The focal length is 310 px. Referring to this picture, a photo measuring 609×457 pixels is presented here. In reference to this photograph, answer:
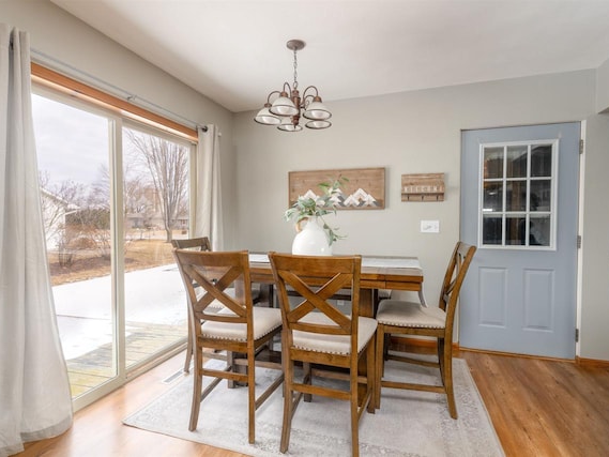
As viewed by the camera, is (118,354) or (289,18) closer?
(289,18)

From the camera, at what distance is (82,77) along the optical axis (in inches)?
77.6

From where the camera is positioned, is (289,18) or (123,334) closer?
(289,18)

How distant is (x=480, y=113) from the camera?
2751 mm

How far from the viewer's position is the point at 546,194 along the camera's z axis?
8.61 feet

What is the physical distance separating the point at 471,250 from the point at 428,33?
1466 millimetres

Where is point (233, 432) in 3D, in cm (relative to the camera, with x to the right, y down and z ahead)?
(-39, 115, 175)

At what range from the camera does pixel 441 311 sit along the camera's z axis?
6.74 feet

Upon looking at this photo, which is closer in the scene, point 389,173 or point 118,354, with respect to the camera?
point 118,354

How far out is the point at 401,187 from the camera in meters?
2.96

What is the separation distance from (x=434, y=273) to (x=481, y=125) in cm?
142

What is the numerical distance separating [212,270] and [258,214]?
6.10 ft

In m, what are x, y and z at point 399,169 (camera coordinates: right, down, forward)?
(0.94, -0.58, 3.00)

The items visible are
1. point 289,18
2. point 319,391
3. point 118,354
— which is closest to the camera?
point 319,391

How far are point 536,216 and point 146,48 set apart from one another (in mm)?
3457

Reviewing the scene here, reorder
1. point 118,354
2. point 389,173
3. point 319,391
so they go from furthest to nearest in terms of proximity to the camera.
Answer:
point 389,173 → point 118,354 → point 319,391

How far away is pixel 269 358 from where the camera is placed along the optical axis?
2311mm

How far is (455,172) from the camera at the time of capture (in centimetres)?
283

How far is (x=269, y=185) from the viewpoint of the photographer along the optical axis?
3.50 m

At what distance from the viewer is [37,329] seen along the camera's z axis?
166 cm

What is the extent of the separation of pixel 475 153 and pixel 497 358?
1859 millimetres

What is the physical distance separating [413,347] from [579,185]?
79.9 inches

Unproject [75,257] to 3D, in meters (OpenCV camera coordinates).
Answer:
(-1.48, 0.19, 2.06)
